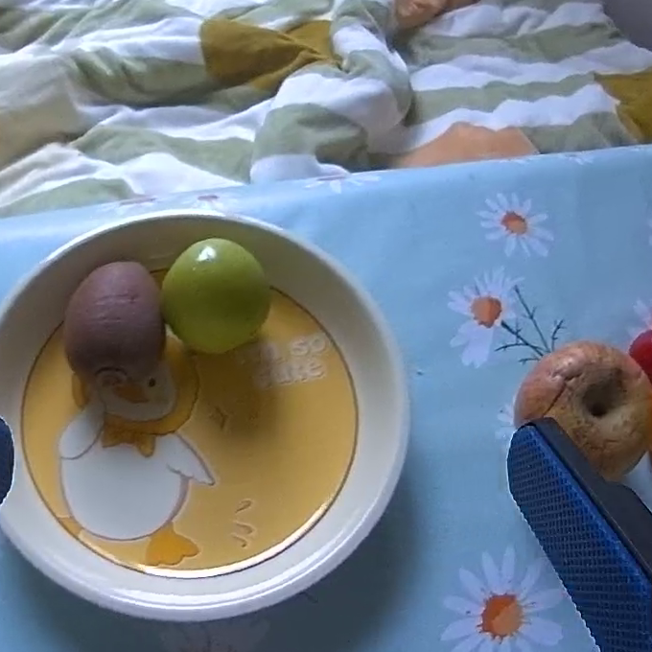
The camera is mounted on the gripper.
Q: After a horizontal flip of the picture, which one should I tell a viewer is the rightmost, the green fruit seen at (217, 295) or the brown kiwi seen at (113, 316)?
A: the brown kiwi
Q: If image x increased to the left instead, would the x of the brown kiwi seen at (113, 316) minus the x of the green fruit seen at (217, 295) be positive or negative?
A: positive
